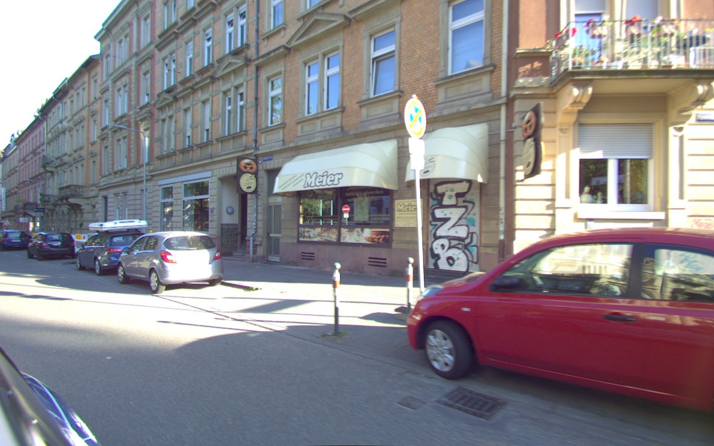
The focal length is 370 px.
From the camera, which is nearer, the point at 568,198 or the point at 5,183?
the point at 568,198

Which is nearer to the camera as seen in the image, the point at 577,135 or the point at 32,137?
the point at 577,135

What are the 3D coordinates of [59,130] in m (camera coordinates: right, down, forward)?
(-30.97, -9.41, 39.37)

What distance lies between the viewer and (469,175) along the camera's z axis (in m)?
8.14

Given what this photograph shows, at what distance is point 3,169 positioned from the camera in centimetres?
7119

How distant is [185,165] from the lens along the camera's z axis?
19.0m

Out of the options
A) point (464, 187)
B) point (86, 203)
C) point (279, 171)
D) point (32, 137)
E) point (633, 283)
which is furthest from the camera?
point (32, 137)

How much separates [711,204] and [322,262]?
987 cm

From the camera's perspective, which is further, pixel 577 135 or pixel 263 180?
pixel 263 180

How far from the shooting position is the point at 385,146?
10.5m

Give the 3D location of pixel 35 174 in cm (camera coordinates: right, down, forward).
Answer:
(-4179, -611, 4911)

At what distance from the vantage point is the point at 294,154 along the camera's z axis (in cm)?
1357

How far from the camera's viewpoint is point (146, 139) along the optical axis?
24.0m

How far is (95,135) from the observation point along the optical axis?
31.4m

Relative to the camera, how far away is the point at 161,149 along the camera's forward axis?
21863 millimetres

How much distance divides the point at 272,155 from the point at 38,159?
49.9m

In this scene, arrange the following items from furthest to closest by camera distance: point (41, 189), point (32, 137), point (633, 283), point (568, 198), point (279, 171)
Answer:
point (32, 137), point (41, 189), point (279, 171), point (568, 198), point (633, 283)

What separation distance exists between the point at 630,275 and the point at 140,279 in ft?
33.4

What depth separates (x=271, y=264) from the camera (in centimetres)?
1444

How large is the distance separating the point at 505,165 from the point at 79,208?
37106 millimetres

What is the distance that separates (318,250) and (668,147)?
31.2ft

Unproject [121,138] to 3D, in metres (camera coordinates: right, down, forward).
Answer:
(-16.17, -5.69, 26.08)

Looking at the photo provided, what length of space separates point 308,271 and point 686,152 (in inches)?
403
